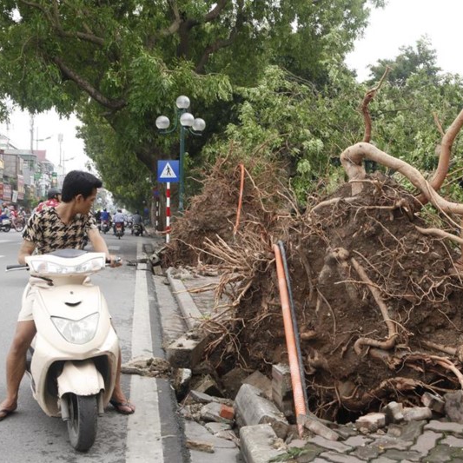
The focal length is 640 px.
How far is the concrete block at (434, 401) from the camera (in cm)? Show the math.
Edges: (421, 396), (444, 408)
Actual size ≈ 16.5 cm
Apparent size = √((444 - 421)² + (408 - 396)²) = 26 px
Distance = focal length × actual size / apparent size = 640 × 16.5 / 26 = 406.2 cm
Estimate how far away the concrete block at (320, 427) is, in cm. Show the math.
Edges: (296, 420), (339, 435)
Actual size ≈ 26.9 cm
Apparent size = √((339 - 296)² + (435 - 420)²) = 46 px
Distance = focal length × actual size / apparent size = 640 × 26.9 / 46 = 374.3 cm
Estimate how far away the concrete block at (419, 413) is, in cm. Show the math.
Edges: (403, 414), (432, 412)
Actual size ≈ 18.1 cm
Apparent size = √((432 - 403)² + (414 - 412)²) = 29 px
Distance = focal length × actual size / apparent size = 640 × 18.1 / 29 = 399.4 cm
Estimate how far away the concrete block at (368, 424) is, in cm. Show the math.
Edges: (355, 426), (385, 416)
Actual size ≈ 20.0 cm
Apparent size = √((385 - 355)² + (426 - 416)²) = 32 px
Distance = focal length × actual size / apparent size = 640 × 20.0 / 32 = 400.0 cm
